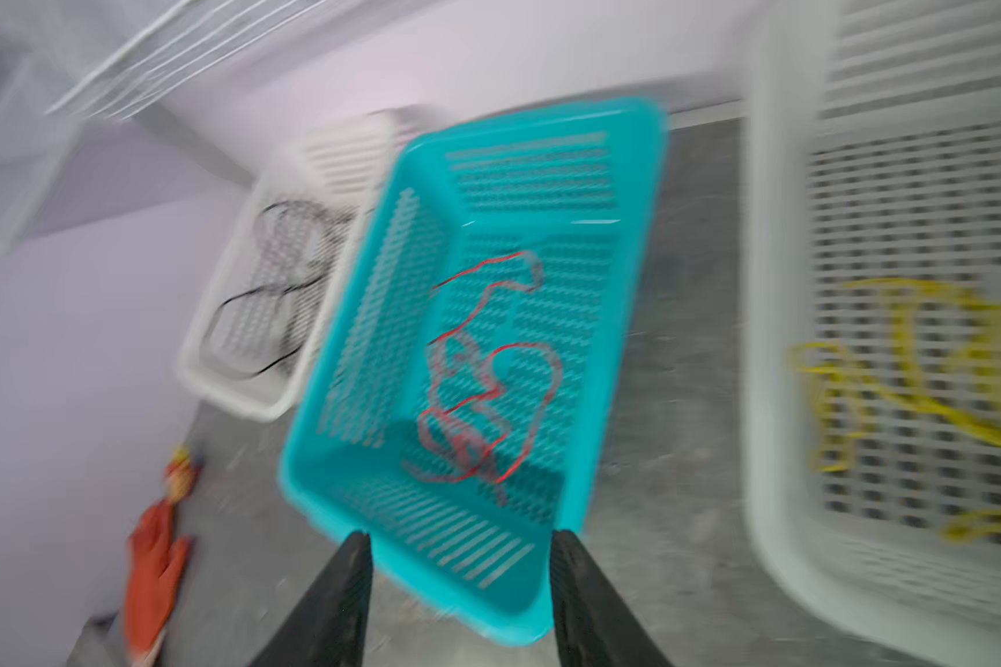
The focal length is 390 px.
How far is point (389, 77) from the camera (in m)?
0.462
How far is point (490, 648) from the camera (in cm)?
31.1
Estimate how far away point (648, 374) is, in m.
0.318
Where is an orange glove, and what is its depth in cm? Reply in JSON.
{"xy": [159, 556], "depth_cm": 54.2}
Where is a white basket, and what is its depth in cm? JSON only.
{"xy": [329, 171], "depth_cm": 57.7}
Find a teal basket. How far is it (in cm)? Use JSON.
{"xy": [541, 180], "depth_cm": 37.4}
